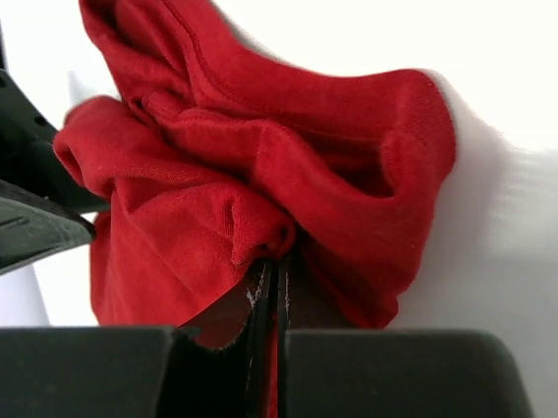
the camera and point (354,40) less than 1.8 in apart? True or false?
false

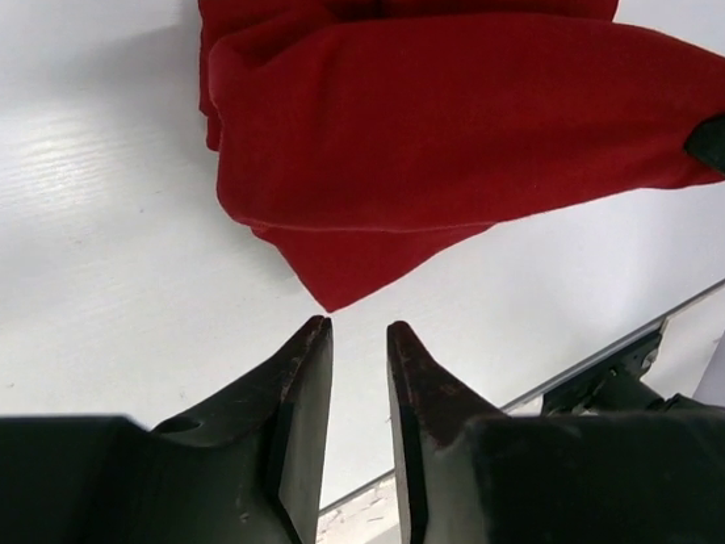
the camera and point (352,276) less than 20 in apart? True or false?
true

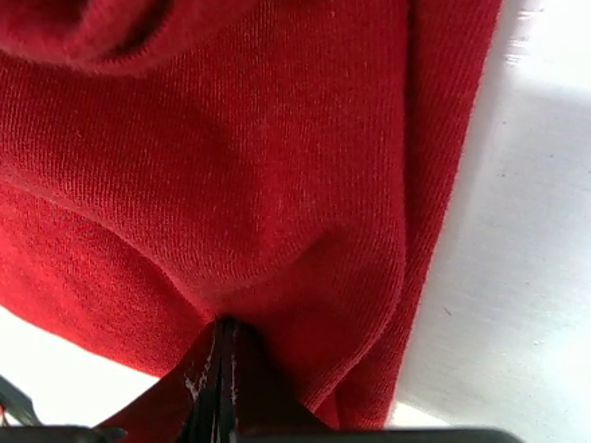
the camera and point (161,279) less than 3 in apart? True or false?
false

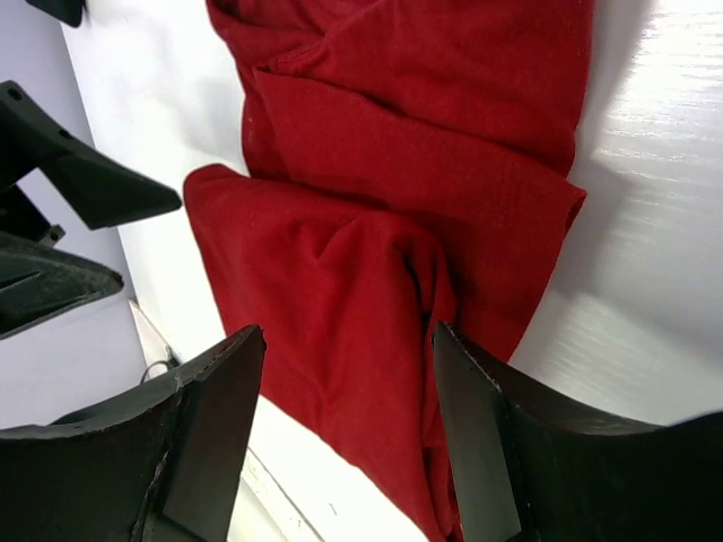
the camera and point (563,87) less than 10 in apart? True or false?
true

